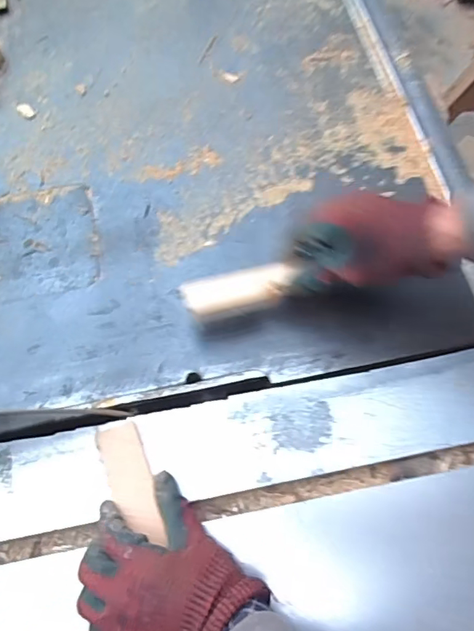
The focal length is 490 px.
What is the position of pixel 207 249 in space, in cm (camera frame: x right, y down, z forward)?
(-3.4, -7.4, 55.2)

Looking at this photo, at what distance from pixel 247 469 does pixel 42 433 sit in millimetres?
198

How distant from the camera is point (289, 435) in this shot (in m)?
0.47

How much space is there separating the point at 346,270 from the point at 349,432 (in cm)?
15.6

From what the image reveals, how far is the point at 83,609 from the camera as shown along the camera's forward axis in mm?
374

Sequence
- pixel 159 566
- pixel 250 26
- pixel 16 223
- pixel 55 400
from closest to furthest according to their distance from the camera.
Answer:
pixel 159 566
pixel 55 400
pixel 16 223
pixel 250 26

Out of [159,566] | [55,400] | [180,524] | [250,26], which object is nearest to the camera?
[159,566]

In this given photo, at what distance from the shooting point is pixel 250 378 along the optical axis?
493mm

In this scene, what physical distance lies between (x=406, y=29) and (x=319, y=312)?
1725 millimetres

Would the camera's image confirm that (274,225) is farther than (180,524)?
Yes

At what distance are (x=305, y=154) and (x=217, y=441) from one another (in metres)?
0.36

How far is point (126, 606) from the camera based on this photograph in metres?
0.35

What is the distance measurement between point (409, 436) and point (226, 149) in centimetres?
38.5

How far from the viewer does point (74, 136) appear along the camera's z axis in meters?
0.61

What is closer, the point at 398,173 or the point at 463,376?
the point at 463,376

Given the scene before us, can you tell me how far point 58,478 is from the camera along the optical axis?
0.45 meters

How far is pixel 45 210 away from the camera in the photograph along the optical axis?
57.1cm

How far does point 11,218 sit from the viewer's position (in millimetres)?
565

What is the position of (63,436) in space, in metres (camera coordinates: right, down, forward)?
(-0.167, 0.116, 0.468)

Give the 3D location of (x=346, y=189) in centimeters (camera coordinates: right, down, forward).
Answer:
(12.8, -14.8, 58.3)

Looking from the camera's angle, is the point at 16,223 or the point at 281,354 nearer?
the point at 281,354

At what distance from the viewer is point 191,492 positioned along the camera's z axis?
0.45m

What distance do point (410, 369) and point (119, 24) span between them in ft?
1.96
